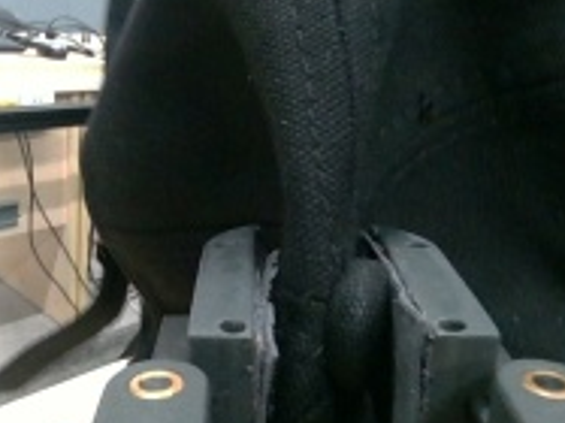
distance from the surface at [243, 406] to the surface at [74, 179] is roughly 162.3 centimeters
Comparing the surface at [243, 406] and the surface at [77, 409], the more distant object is the surface at [77, 409].
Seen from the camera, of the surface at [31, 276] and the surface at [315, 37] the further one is the surface at [31, 276].
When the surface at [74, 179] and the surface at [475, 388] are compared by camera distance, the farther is the surface at [74, 179].
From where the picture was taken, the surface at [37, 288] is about 180.9 centimeters away.
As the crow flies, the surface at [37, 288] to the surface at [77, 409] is 134.1 centimeters.
